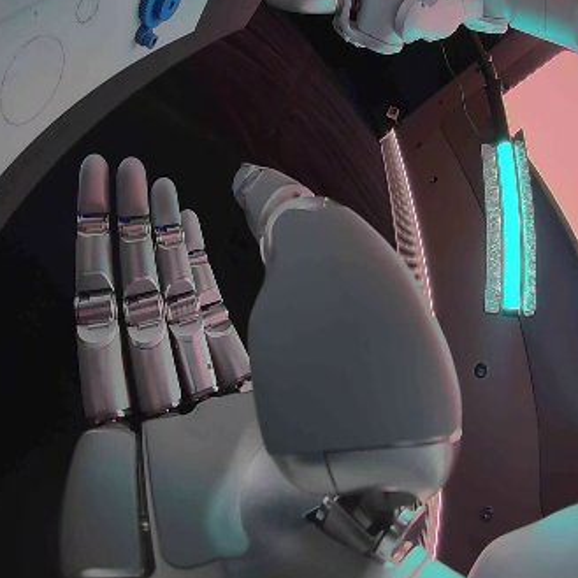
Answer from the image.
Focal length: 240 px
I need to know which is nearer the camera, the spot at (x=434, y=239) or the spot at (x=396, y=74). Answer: spot at (x=434, y=239)
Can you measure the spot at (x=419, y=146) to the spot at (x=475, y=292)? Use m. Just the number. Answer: 1.44
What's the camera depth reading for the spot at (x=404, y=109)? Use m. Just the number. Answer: 2.35
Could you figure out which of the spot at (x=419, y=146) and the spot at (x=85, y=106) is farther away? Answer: spot at (x=419, y=146)
